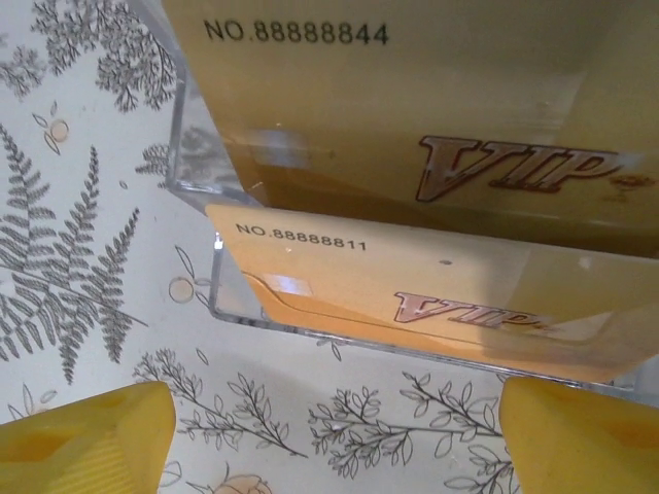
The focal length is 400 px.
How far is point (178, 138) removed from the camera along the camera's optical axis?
0.422 feet

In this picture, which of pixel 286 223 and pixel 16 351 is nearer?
pixel 286 223

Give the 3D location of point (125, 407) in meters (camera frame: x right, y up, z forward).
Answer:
(-0.040, -0.031, 0.077)

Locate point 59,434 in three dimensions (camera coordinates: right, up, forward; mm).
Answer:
(-48, -33, 70)

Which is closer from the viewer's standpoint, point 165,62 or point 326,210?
point 326,210

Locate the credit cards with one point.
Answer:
(411, 297)

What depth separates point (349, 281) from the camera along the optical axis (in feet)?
0.247

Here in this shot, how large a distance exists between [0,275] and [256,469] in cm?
11.2

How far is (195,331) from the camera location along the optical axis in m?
0.123

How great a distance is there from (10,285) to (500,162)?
16.2 centimetres

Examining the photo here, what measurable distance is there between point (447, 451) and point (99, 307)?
0.115m

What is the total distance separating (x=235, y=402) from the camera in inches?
4.68

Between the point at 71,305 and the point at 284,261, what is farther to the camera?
the point at 71,305

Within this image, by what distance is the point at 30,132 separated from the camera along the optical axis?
142 millimetres

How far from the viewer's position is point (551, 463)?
0.243ft

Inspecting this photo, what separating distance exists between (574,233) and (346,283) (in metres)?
0.039

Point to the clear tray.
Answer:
[196, 197]

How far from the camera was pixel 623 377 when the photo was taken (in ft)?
0.323

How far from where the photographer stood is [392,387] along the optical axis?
0.360 ft
